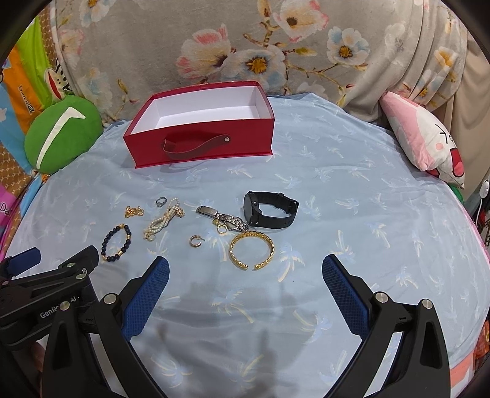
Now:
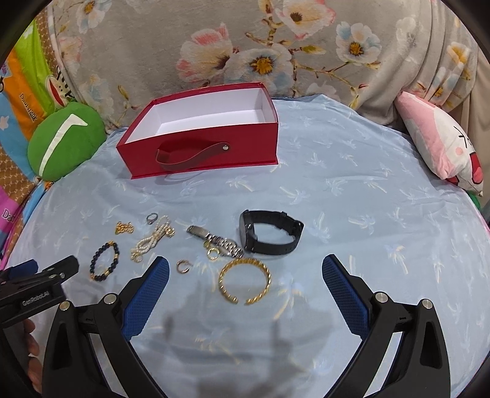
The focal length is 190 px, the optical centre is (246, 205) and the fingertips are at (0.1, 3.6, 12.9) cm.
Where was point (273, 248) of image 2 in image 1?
[274, 222]
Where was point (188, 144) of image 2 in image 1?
[192, 136]
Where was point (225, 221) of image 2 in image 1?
[230, 202]
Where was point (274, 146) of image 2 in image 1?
[269, 139]
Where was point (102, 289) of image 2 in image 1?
[115, 269]
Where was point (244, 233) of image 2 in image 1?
[249, 210]
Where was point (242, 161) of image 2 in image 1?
[241, 152]
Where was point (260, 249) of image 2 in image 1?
[263, 223]
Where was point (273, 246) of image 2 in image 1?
[275, 219]
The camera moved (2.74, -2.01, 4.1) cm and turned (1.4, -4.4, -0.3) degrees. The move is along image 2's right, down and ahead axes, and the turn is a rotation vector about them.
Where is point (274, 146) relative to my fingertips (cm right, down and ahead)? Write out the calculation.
Same point in image 1: (269, 139)
Lens distortion: too large to triangulate
Depth by eye ≈ 33.8 cm
Right of the camera ≈ 5.2 cm
Down from the camera ≈ -11.0 cm
From the fingertips = (right, down, depth) - fingertips = (5.2, -11.0, 33.8) - (0.1, 3.6, 12.9) = (5.1, -14.6, 20.9) cm
Between the fingers? no
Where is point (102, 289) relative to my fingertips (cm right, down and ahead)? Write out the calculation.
Same point in image 1: (115, 269)
Lens distortion: too large to triangulate
Depth by eye ≈ 19.1 cm
Right of the camera ≈ -20.4 cm
Down from the camera ≈ 11.9 cm
From the fingertips = (right, down, depth) - fingertips = (-20.4, 11.9, 19.1) - (0.1, 3.6, 12.9) = (-20.5, 8.3, 6.2) cm
Between the fingers? no
